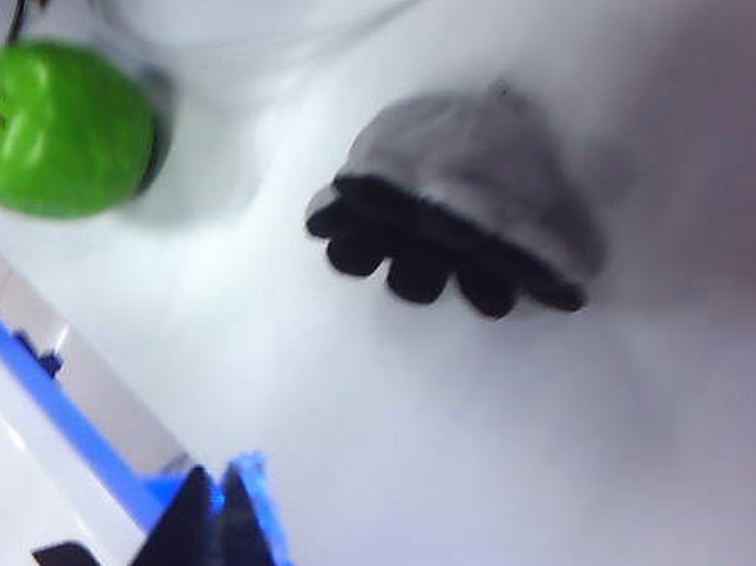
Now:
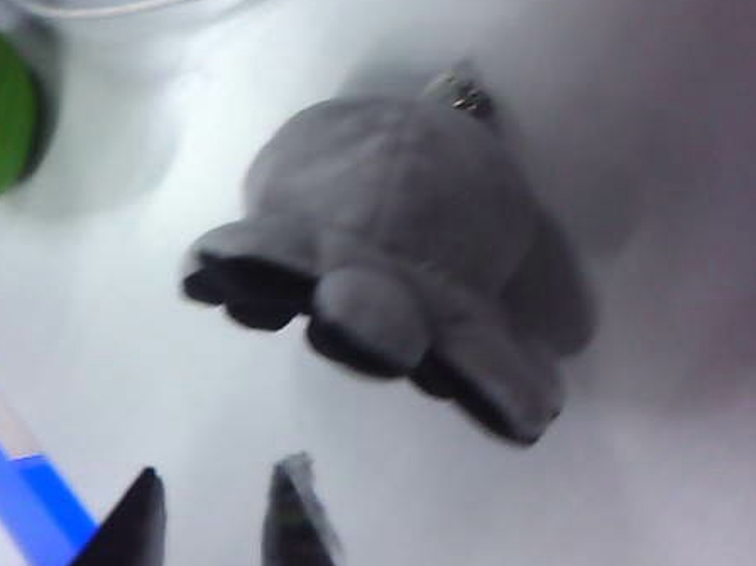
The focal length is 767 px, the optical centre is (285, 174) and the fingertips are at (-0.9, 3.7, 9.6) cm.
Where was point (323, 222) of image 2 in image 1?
[417, 163]
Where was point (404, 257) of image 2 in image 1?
[476, 182]
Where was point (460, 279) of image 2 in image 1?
[516, 198]
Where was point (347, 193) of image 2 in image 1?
[432, 145]
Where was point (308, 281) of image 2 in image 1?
[410, 199]
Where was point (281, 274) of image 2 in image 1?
[393, 194]
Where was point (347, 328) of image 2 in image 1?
[437, 229]
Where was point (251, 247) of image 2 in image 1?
[372, 174]
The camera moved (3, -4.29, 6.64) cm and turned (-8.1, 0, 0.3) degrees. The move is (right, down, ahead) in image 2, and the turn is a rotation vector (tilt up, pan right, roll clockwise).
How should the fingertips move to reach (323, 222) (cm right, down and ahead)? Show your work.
Match in image 1: (417, 163)
Lens distortion: small
Corrected for the turn = (417, 163) rotated by (8.1, 0, -0.3) degrees = (418, 53)
Disparity in y = 53 − 222 = -169 px
Pixels from centre = 53 − 174 = -121 px
Depth = (focal length × move down − pixels from centre × move ahead) ÷ disparity = (767 × (-4.29) − (-121) × 6.64) ÷ (-169) = (-3290.43 − (-803.44)) ÷ (-169) = -2486.99 ÷ (-169) = 14.7 cm
Right of the camera = (x − centre x) × depth ÷ focal length = (323 − 285) × 14.7 ÷ 767 = 0.7 cm
Down from the camera = (y − centre y) × depth ÷ focal length = (222 − 174) × 14.7 ÷ 767 = 0.9 cm
From the fingertips = (right, down, depth) − fingertips = (0.7, 0.9, 14.7) − (-0.9, 3.7, 9.6) = (1.6, -2.8, 5.1) cm
Would closing now pinch that exact spot? no
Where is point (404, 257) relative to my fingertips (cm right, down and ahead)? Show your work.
Match in image 1: (476, 182)
Lens distortion: small
Corrected for the turn = (476, 182) rotated by (8.1, 0, -0.3) degrees = (477, 72)
Disparity in y = 72 − 257 = -185 px
Pixels from centre = 72 − 174 = -102 px
Depth = (focal length × move down − pixels from centre × move ahead) ÷ disparity = (767 × (-4.29) − (-102) × 6.64) ÷ (-185) = (-3290.43 − (-677.28)) ÷ (-185) = -2613.15 ÷ (-185) = 14.1 cm
Right of the camera = (x − centre x) × depth ÷ focal length = (404 − 285) × 14.1 ÷ 767 = 2.2 cm
Down from the camera = (y − centre y) × depth ÷ focal length = (257 − 174) × 14.1 ÷ 767 = 1.5 cm
From the fingertips = (right, down, depth) − fingertips = (2.2, 1.5, 14.1) − (-0.9, 3.7, 9.6) = (3.1, -2.2, 4.5) cm
Would closing now pinch that exact spot? no
